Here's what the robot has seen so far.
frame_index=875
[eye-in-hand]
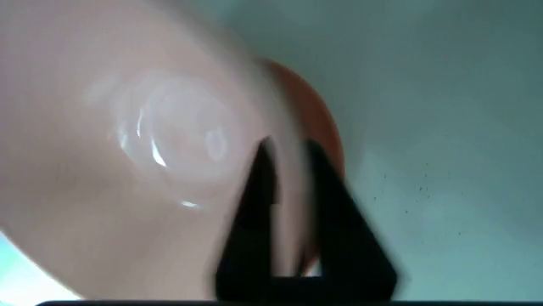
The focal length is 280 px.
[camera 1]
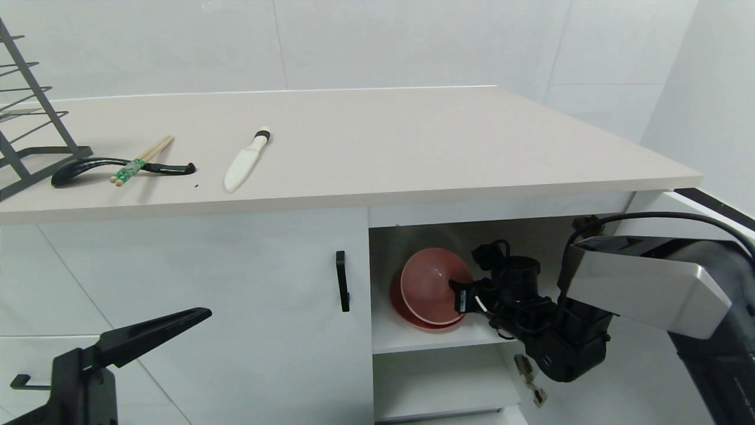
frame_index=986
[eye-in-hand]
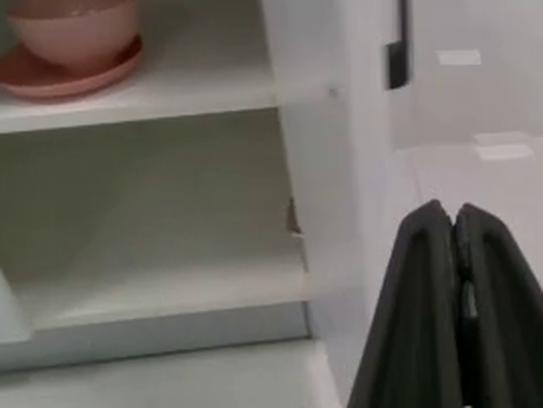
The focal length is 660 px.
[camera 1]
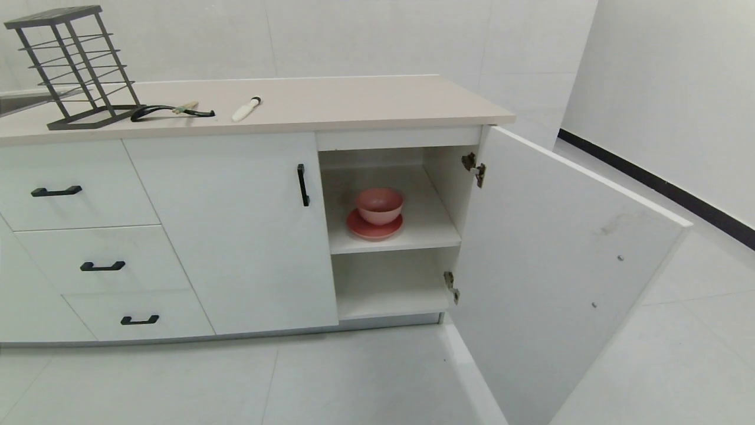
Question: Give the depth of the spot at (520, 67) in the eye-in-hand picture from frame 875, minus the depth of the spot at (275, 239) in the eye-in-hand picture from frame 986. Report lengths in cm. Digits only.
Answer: -82.0

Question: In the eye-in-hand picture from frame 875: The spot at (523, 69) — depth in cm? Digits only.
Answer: 14.1

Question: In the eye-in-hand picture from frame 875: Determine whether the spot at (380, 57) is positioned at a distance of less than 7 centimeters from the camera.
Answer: No

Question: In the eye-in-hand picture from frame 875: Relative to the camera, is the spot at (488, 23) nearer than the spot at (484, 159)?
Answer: No

